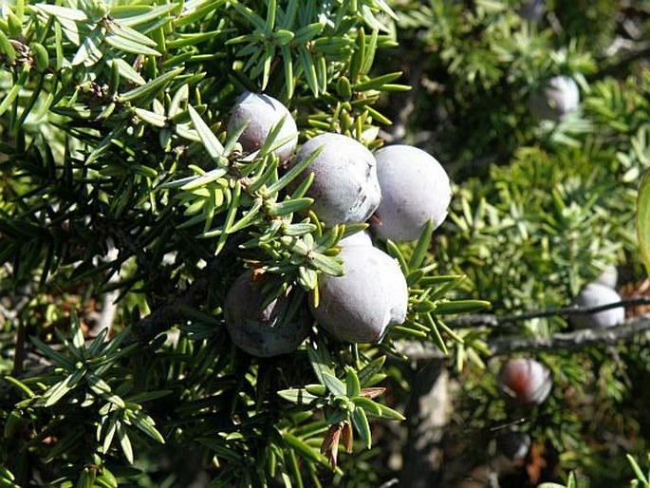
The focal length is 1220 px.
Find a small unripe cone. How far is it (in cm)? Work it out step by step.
Pixel: (362, 296)
Edges: (334, 336), (390, 256)
Size in the image = √((390 - 334)² + (336 - 256)²) = 98 px
True size ≈ 1.4 cm
Distance from the camera = focal length · true size / size in the image = 1220 · 1.4 / 98 = 17.4 cm
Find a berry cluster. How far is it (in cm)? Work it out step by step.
Pixel: (339, 202)
Edges: (293, 348), (360, 143)
Size in the image = √((360 - 293)² + (348 - 143)²) = 216 px
True size ≈ 3.2 cm
Distance from the camera = focal length · true size / size in the image = 1220 · 3.2 / 216 = 18.1 cm
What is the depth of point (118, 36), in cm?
17.1
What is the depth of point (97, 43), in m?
0.17
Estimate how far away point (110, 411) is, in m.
0.19
